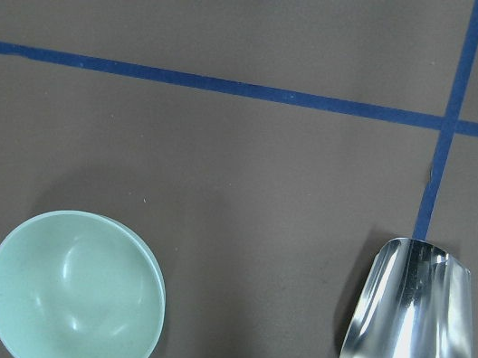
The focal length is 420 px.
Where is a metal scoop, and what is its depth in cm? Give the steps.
Position in the image: (405, 347)
Edge pixels: (346, 335), (473, 335)
Span in the image = 473 - 346 = 127 px
Real span ≈ 9.4 cm
Depth = focal length × real span / span in the image = 420 × 9.4 / 127 = 31.1 cm
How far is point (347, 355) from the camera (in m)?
0.316
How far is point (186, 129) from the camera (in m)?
0.331
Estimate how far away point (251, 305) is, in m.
0.344
